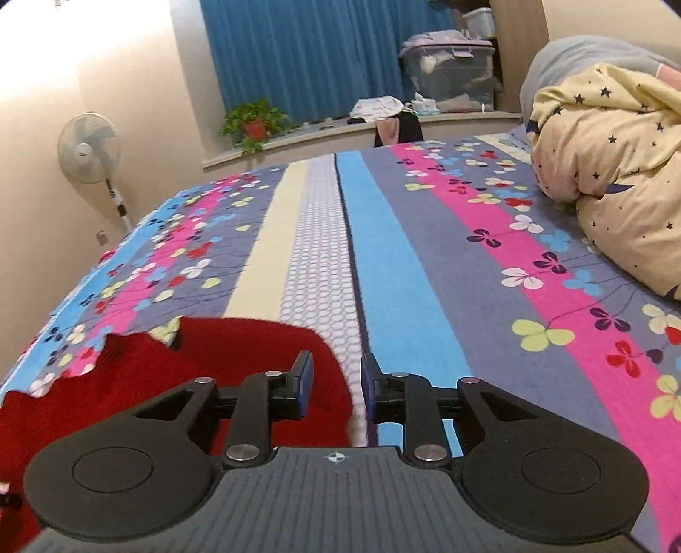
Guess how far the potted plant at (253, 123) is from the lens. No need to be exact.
1780 mm.
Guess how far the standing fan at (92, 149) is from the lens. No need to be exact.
1284 mm.
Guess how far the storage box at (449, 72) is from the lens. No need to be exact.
1505 mm.
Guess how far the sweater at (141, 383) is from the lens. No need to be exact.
308 mm.
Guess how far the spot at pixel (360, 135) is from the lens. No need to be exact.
1686 mm.
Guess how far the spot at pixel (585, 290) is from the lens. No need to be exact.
360 mm.
